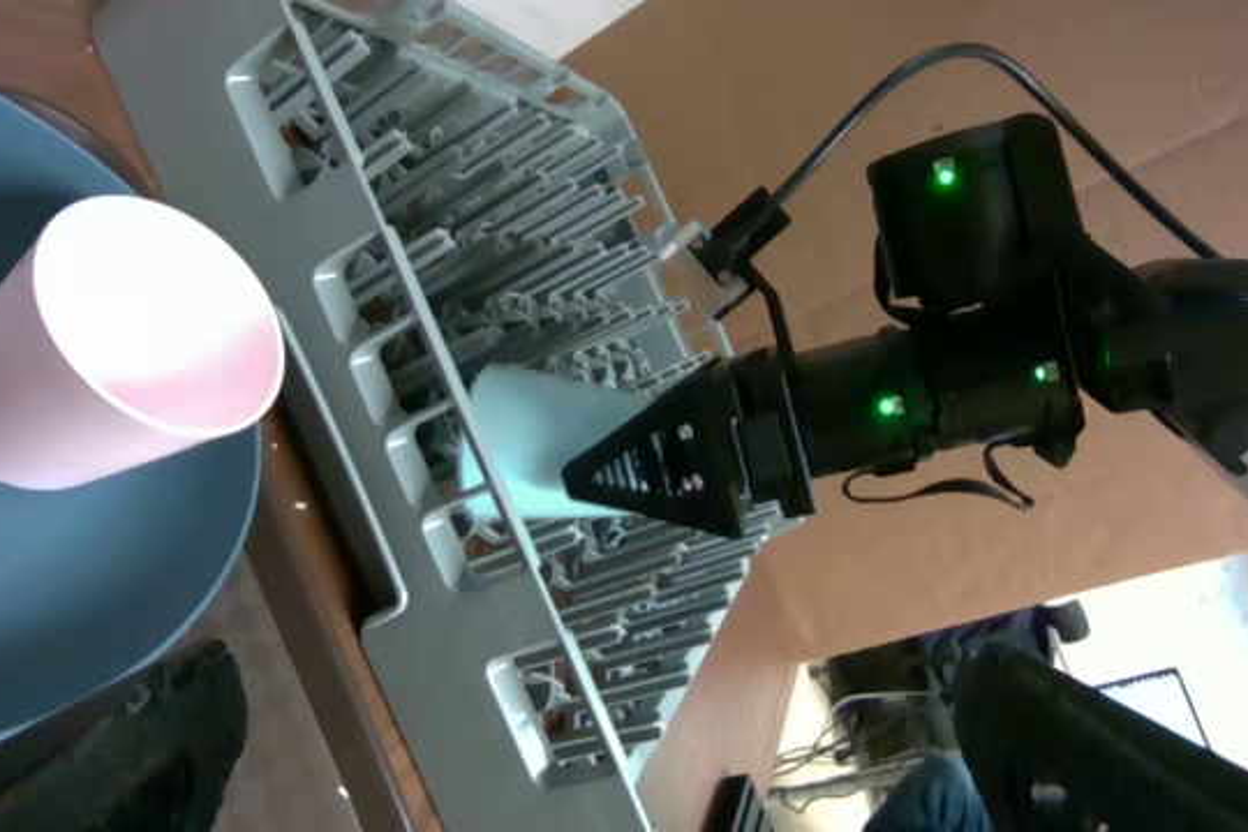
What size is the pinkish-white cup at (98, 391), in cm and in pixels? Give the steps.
Real span ~ 9.9 cm
Opposite edges: (25, 486), (218, 238)
Span in the image = sqrt((218 - 25)**2 + (486 - 238)**2) = 314 px
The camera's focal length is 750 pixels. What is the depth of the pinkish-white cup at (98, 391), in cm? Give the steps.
Distance = focal length * real span / span in the image = 750 * 9.9 / 314 = 23.6 cm
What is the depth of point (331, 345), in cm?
33.0
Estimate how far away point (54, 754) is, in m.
0.065
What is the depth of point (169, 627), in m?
0.226
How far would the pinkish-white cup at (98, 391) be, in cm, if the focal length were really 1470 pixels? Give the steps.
Distance = focal length * real span / span in the image = 1470 * 9.9 / 314 = 46.3 cm
